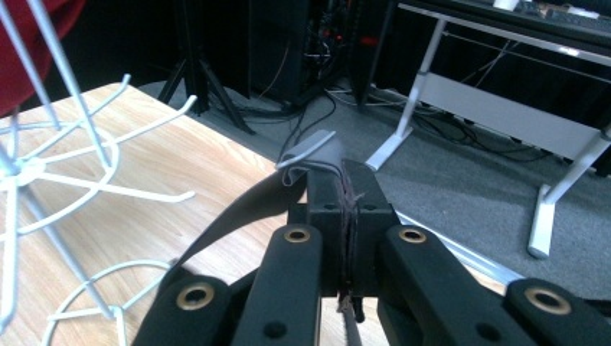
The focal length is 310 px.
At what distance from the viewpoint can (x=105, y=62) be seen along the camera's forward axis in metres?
1.348

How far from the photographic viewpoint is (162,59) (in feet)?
5.069

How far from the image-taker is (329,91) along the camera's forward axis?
2.053 m

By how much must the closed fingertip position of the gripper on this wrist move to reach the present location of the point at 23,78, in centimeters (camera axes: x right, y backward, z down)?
(-18.0, -7.7, -6.4)

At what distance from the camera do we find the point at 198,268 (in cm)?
35.8

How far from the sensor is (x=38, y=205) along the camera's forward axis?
183 mm

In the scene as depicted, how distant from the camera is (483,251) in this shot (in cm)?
120.9

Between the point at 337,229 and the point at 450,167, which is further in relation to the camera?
the point at 450,167

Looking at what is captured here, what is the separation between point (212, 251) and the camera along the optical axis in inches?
14.92

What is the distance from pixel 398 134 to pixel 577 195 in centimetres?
91.5

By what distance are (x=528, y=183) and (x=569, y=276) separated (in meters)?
0.530

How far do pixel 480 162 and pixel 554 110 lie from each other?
16.81 inches

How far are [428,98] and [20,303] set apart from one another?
5.234ft

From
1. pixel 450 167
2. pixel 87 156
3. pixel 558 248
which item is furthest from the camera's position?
pixel 450 167

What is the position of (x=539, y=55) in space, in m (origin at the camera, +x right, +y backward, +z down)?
(1.097, -1.453, -0.547)

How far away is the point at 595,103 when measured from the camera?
1472 mm

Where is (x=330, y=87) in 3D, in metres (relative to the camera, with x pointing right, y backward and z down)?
(0.170, -2.075, -0.565)

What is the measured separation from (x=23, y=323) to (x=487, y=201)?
1581mm

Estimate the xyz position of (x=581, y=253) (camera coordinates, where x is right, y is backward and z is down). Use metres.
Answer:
(1.121, -1.261, 0.326)

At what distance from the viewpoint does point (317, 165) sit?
0.120m

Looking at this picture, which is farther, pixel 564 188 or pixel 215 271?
pixel 564 188

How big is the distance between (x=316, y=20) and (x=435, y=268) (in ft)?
6.176

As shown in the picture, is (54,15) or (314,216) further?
(54,15)

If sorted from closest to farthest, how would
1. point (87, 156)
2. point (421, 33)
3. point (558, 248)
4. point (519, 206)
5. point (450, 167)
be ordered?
point (87, 156) < point (558, 248) < point (519, 206) < point (450, 167) < point (421, 33)

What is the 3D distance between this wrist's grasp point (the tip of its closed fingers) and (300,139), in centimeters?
152.2

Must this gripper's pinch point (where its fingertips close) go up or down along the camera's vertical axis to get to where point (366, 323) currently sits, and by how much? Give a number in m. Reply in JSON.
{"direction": "down", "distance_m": 0.155}

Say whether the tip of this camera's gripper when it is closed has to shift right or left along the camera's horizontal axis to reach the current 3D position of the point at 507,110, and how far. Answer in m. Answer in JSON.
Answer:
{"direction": "right", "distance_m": 0.874}
